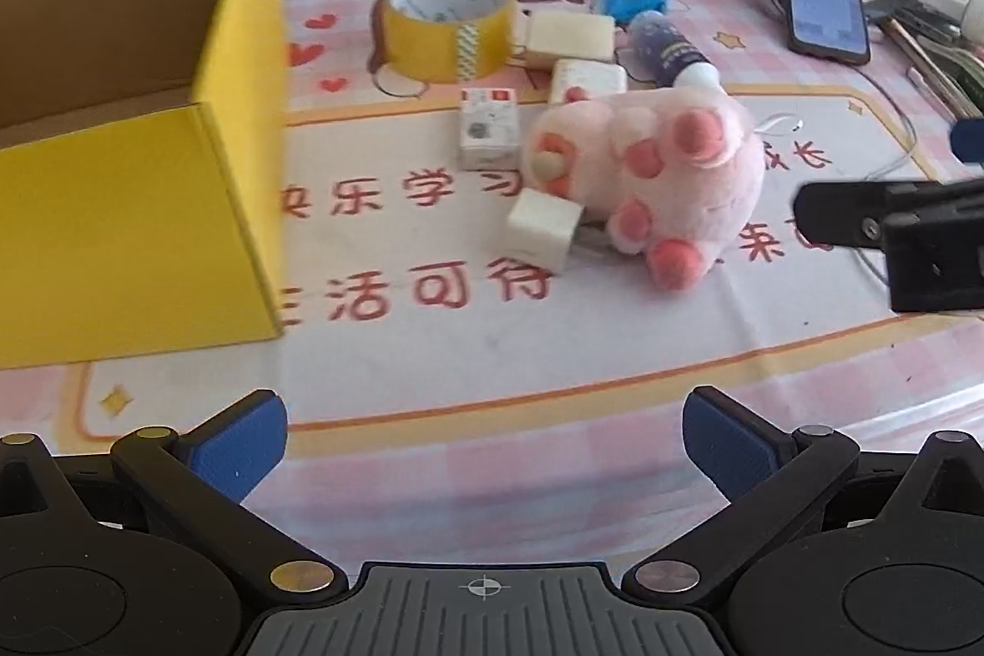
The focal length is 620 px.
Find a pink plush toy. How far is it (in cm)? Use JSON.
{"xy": [668, 167], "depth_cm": 24.5}
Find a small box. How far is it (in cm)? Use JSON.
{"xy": [492, 121], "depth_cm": 32.7}
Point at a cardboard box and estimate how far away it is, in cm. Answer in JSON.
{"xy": [51, 174], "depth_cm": 15.9}
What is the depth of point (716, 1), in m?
0.491
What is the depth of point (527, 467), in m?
0.216
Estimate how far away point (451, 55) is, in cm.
36.2
